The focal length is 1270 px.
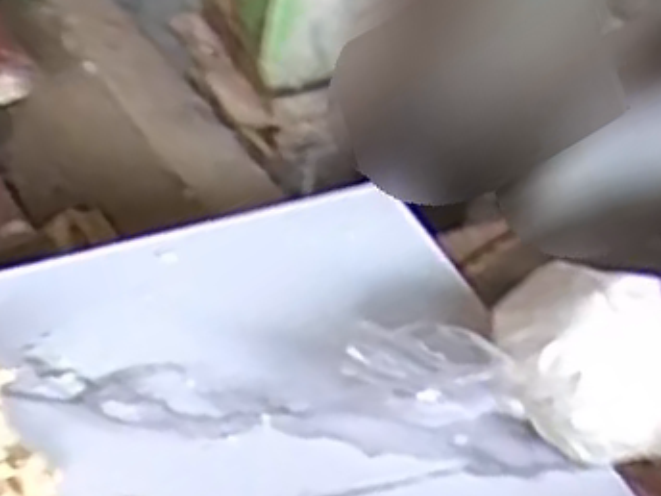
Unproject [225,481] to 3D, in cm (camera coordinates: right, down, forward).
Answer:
(-4.5, 10.1, 54.6)

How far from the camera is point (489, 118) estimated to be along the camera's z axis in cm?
117.3

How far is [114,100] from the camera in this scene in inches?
42.72

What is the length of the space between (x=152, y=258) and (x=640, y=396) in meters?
0.247

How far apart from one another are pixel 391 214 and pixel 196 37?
44.5 cm

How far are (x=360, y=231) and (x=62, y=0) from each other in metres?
0.616

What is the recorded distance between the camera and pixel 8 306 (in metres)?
0.596

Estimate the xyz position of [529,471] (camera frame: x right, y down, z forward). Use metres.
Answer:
(0.088, 0.099, 0.576)

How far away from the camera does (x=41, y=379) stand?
1.872 ft

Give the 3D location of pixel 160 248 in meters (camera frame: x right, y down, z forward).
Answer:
(-0.088, 0.001, 0.656)

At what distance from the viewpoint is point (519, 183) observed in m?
1.209

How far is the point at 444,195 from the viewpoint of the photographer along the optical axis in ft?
3.963

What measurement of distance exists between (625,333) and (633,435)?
0.150 ft

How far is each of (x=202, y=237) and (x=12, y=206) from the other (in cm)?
50.7

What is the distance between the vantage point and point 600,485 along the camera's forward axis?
57.6 cm

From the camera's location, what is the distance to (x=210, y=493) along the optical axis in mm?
542

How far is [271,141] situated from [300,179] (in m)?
0.052

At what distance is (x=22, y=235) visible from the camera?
43.32 inches
